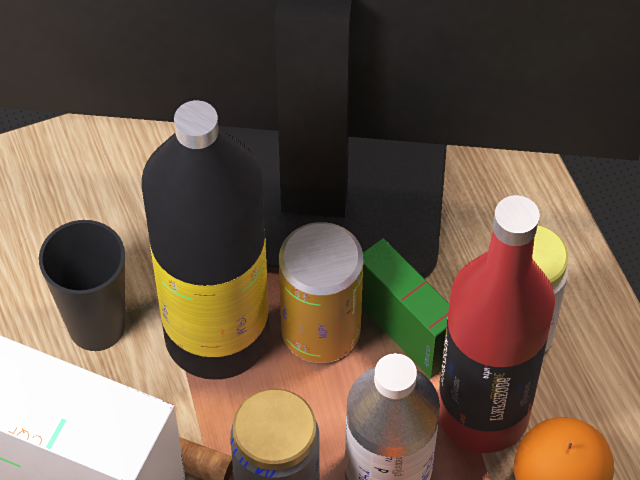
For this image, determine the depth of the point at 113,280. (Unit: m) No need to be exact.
1.4m
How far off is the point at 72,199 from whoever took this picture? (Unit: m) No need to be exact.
1.6m
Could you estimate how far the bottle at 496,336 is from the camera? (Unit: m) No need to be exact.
1.3m
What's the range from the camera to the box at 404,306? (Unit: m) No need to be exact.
1.5m
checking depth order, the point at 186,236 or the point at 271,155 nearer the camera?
the point at 186,236
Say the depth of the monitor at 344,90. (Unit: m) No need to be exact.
1.4m
